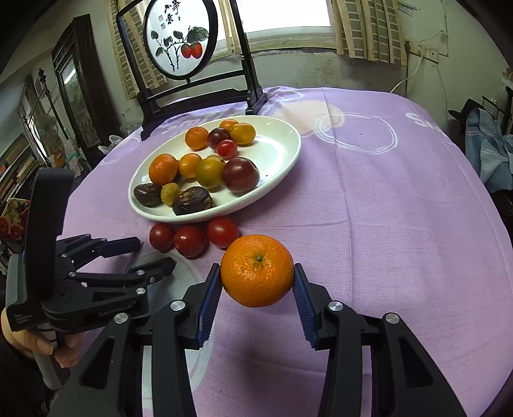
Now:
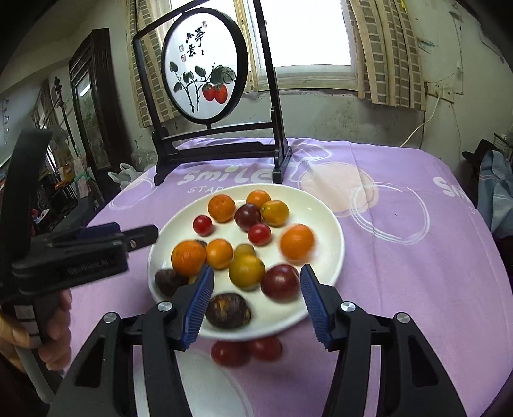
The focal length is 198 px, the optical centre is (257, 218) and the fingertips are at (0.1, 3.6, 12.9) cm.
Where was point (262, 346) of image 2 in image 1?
[222, 229]
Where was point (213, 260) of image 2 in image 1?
[184, 169]
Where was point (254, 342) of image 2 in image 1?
[213, 224]
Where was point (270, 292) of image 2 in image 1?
[230, 181]
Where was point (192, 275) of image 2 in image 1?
[165, 183]
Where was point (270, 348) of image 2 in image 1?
[231, 235]
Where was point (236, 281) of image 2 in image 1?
[202, 180]
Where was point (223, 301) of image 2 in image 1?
[187, 192]
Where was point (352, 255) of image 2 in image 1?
[314, 161]
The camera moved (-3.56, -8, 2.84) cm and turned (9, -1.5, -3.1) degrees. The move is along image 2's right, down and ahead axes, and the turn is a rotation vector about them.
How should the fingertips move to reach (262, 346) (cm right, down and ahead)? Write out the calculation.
In image 1: (222, 229)
Lens distortion: too large to triangulate
Estimated depth ≈ 14.9 cm
Right of the camera ≈ 0.4 cm
Down from the camera ≈ 11.4 cm
Offset = (right, down, depth) − fingertips = (0.4, 11.4, 14.9) − (0.1, 3.6, 12.9) = (0.3, 7.8, 2.0) cm
Between the fingers? no
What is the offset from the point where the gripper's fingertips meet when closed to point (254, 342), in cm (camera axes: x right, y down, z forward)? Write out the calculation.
In image 1: (213, 224)
Lens distortion: too large to triangulate
Estimated depth ≈ 15.2 cm
Right of the camera ≈ -0.3 cm
Down from the camera ≈ 11.1 cm
Offset = (right, down, depth) − fingertips = (-0.3, 11.1, 15.2) − (0.1, 3.6, 12.9) = (-0.4, 7.5, 2.3) cm
Between the fingers? no
